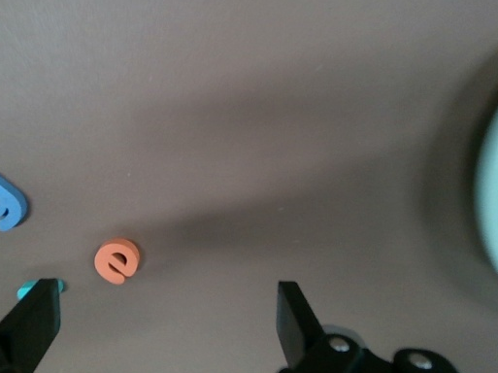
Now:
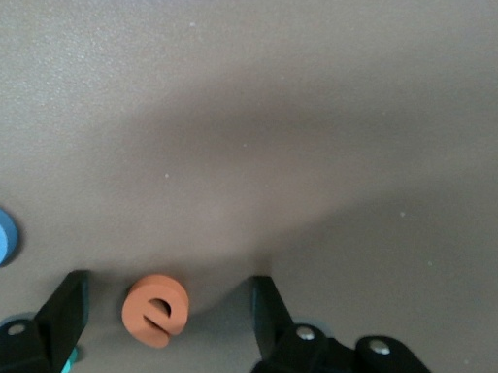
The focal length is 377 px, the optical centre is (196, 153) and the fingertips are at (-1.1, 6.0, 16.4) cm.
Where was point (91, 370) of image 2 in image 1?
[72, 296]
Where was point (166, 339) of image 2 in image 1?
[123, 279]
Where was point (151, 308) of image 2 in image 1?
[113, 258]
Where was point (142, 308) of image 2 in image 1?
[107, 258]
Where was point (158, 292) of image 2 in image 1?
[118, 249]
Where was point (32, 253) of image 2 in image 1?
[37, 218]
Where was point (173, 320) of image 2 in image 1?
[127, 267]
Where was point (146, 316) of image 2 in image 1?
[110, 263]
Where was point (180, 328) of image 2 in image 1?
[132, 272]
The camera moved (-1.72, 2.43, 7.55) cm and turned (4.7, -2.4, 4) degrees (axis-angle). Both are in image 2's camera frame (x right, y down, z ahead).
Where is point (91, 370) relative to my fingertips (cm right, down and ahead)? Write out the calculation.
Same point in image 1: (72, 296)
Lens distortion: small
Corrected for the turn = (72, 296) rotated by (-4.7, 2.4, -4) degrees = (97, 339)
Disparity in y = 339 − 370 = -31 px
Pixels from centre = 339 − 153 = 186 px
Depth = (focal length × move down − pixels from centre × move ahead) / disparity = (377 × 2.43 − 186 × 7.55) / (-31) = (916.11 − 1404.3) / (-31) = -488.19 / (-31) = 15.7 cm
Right of the camera = (x − centre x) × depth / focal length = (91 − 196) × 15.7 / 377 = -4.4 cm
Down from the camera = (y − centre y) × depth / focal length = (370 − 153) × 15.7 / 377 = 9.0 cm
From the fingertips = (right, down, depth) − fingertips = (-4.4, 9.0, 15.7) − (-1.1, 6.0, 16.4) = (-3.3, 3.0, -0.7) cm
If I closed now, would that point be between the fingertips? no
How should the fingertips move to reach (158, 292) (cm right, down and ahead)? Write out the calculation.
Same point in image 1: (118, 249)
Lens distortion: small
Corrected for the turn = (118, 249) rotated by (-4.7, 2.4, -4) degrees = (141, 287)
Disparity in x = 141 − 158 = -17 px
Pixels from centre = 141 − 196 = -55 px
Depth = (focal length × move right − pixels from centre × move ahead) / disparity = (377 × (-1.72) − (-55) × 7.55) / (-17) = (-648.44 − (-415.25)) / (-17) = -233.19 / (-17) = 13.7 cm
Right of the camera = (x − centre x) × depth / focal length = (158 − 196) × 13.7 / 377 = -1.4 cm
Down from the camera = (y − centre y) × depth / focal length = (292 − 153) × 13.7 / 377 = 5.1 cm
From the fingertips = (right, down, depth) − fingertips = (-1.4, 5.1, 13.7) − (-1.1, 6.0, 16.4) = (-0.3, -0.9, -2.7) cm
If I closed now, would that point be between the fingertips? maybe
